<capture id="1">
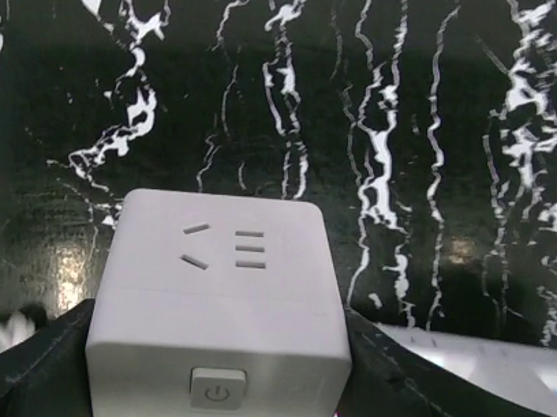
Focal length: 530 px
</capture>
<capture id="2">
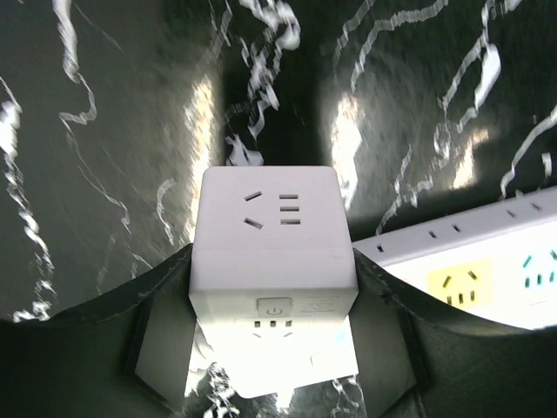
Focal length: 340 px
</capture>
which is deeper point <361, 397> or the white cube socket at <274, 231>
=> point <361, 397>
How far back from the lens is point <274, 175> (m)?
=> 0.14 metres
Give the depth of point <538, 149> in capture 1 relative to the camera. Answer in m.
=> 0.37 metres
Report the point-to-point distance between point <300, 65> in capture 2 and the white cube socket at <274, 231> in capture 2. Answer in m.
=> 0.09 metres
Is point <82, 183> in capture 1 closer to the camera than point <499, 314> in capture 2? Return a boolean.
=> false
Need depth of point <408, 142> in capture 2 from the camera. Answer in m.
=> 0.18 metres
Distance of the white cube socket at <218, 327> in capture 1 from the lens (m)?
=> 0.11 metres
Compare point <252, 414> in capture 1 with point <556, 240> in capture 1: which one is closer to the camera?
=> point <252, 414> in capture 1
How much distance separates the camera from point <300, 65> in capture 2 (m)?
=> 0.16 metres
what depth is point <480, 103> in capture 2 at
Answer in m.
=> 0.17 metres
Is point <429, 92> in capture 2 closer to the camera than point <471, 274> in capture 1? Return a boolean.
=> true
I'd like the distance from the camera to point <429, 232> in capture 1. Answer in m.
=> 0.36 metres
